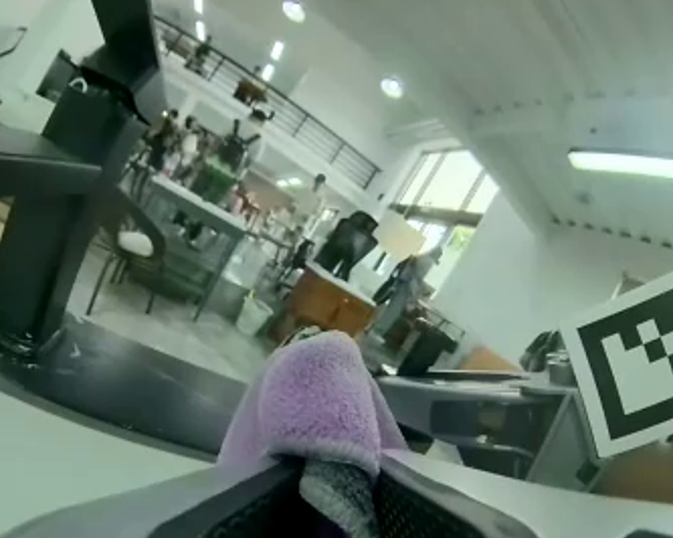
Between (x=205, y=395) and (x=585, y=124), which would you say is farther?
(x=585, y=124)

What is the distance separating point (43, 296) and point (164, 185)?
2054 mm

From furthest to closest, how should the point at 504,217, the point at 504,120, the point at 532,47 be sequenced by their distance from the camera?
the point at 504,217, the point at 504,120, the point at 532,47

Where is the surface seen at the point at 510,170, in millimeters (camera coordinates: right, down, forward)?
(1981, -1152, 3223)

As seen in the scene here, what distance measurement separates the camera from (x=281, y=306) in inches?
103.69

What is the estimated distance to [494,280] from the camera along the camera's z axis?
410.1cm

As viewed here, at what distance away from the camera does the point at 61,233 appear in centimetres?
12.5

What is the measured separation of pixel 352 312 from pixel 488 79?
237.6 centimetres

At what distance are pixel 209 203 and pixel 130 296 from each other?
889 mm

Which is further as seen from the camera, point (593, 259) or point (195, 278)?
point (593, 259)

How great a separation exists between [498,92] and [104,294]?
3.474 metres

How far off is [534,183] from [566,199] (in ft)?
1.416

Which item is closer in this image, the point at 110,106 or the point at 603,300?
the point at 110,106

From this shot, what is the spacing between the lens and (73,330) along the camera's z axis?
18.1 centimetres

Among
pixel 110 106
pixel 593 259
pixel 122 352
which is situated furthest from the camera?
pixel 593 259

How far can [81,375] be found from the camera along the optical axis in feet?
0.512

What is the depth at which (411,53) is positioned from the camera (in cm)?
252.0

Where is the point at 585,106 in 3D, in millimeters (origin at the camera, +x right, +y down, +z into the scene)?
(1891, -1287, 1863)

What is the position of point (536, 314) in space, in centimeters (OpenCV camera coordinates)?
(252.9, 53.2, 346.4)

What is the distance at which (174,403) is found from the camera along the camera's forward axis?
0.190 m

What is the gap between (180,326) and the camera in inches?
74.21

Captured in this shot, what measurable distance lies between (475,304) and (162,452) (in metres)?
4.530

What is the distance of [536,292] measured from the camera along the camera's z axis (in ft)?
11.753
